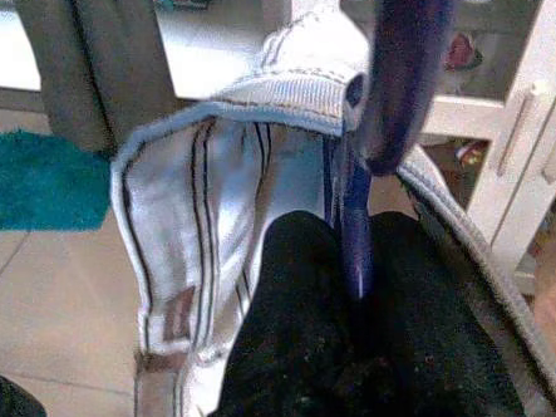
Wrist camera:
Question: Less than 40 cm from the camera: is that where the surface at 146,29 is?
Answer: no

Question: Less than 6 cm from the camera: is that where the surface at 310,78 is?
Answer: no

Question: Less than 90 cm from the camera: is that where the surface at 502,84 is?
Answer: yes

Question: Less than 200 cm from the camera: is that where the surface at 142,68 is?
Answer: yes

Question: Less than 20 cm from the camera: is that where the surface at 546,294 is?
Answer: no

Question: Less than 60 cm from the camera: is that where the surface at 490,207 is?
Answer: no

